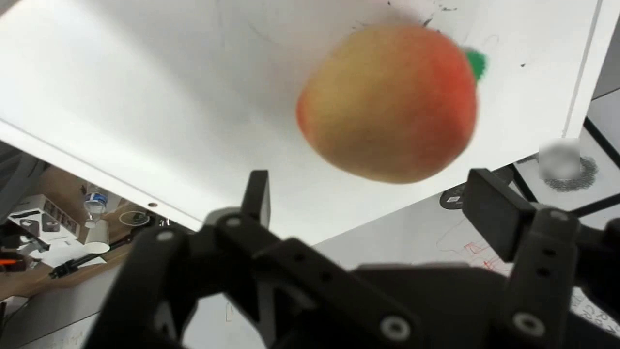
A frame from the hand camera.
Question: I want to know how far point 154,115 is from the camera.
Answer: About 19.6 centimeters from the camera.

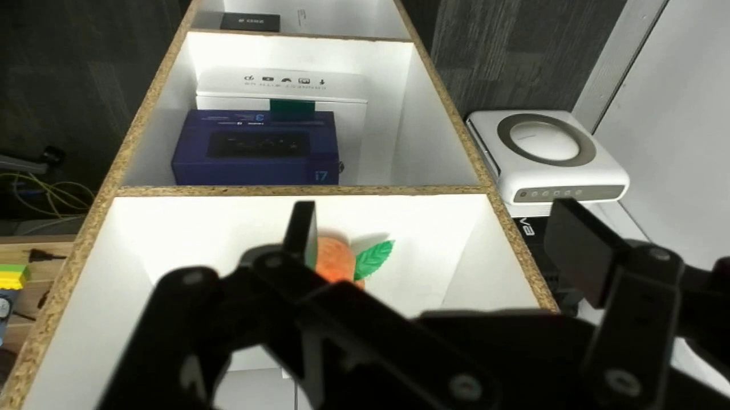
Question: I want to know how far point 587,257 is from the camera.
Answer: About 13.0 centimeters from the camera.

